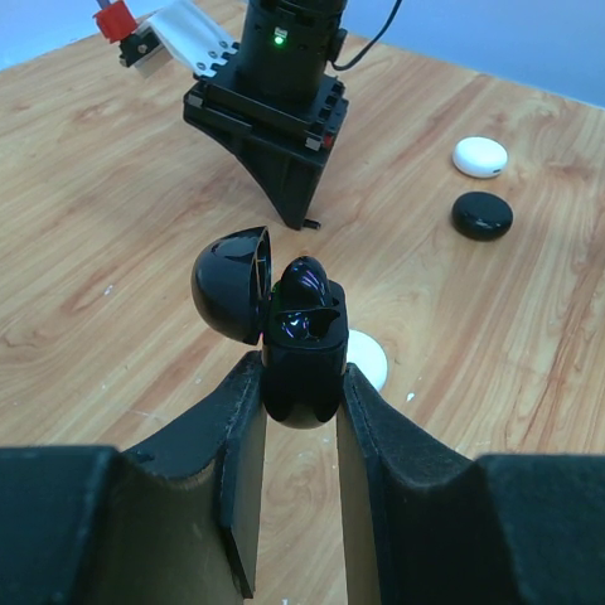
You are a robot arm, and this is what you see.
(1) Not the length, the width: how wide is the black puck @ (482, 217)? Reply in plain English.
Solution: The real width of the black puck @ (482, 217) is roughly 4.8 cm.
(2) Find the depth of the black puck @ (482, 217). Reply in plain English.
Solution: From the viewpoint of this photo, the black puck @ (482, 217) is 39.1 cm away.
